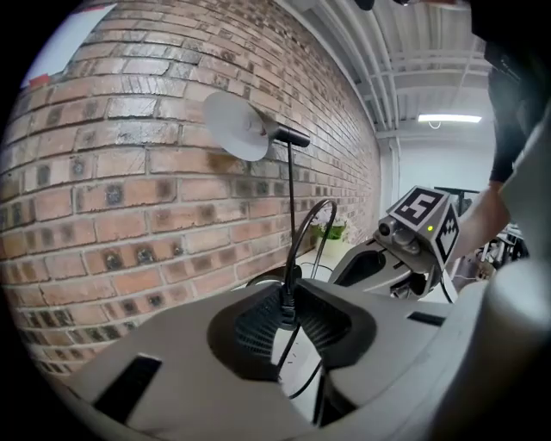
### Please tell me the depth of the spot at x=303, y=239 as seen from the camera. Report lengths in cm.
Depth: 56.1 centimeters.

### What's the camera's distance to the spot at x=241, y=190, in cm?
I'd estimate 33.8 centimeters.

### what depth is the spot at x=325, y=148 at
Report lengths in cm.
The spot at x=325, y=148 sits about 64.0 centimeters away.

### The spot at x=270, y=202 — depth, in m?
The spot at x=270, y=202 sits about 0.415 meters away.

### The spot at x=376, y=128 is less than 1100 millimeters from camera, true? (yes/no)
No.

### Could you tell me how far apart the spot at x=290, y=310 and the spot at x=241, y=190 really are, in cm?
It comes to 30.9 centimeters.

